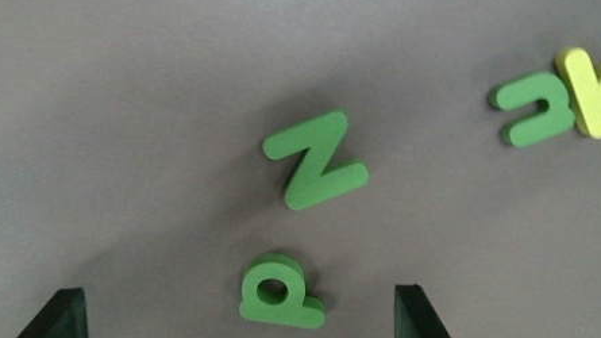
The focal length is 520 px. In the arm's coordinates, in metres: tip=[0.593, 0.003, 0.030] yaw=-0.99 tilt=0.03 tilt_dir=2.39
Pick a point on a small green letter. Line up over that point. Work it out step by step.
Small green letter: pixel (289, 307)
Where the gripper would land: (249, 248)
Offset right in the picture ≈ 0.016 m
Offset up in the picture ≈ -0.020 m
Picture right, in the arm's axes = (cos(yaw), sin(yaw)) = (cos(-0.99), sin(-0.99)) = (0.549, -0.836)
Picture up, in the arm's axes = (-sin(yaw), cos(yaw)) = (0.836, 0.549)
Move = offset right · picture right + offset up · picture up = 0.016 · (0.549, -0.836) + (-0.020) · (0.836, 0.549) = (-0.008, -0.024) m
New position = tip + move = (0.593, 0.003) + (-0.008, -0.024) = (0.585, -0.021) m
Length of the move = √((-0.008)² + (-0.024)²) = 0.025 m
Lined up before the move (within 0.02 m)? 0.025 ≥ 0.02, so no
